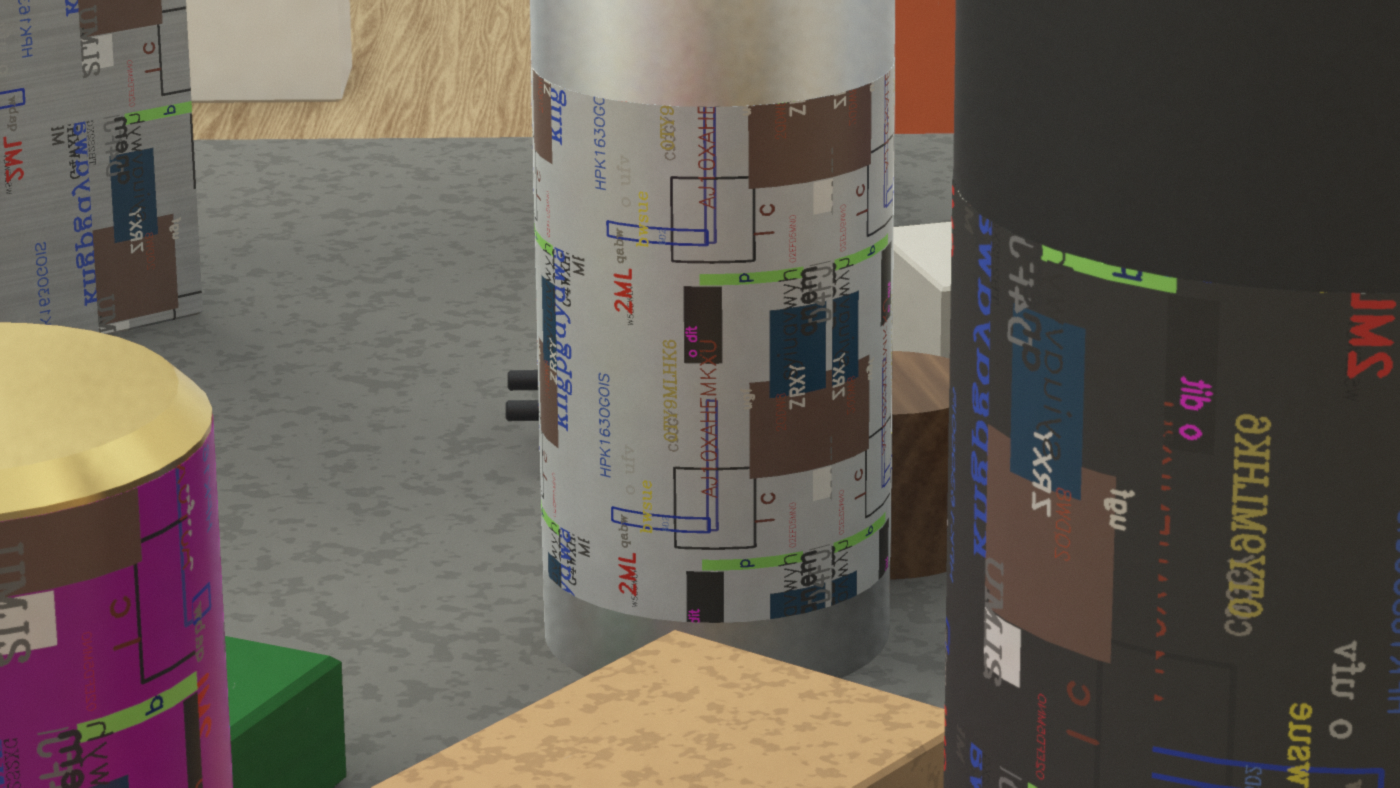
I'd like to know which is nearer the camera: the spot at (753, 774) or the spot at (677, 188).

the spot at (753, 774)

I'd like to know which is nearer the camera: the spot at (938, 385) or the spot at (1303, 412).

the spot at (1303, 412)

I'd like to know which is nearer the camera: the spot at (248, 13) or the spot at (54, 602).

the spot at (54, 602)

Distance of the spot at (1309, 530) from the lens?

roughly 0.426 metres

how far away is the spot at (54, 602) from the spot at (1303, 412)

roughly 0.152 metres

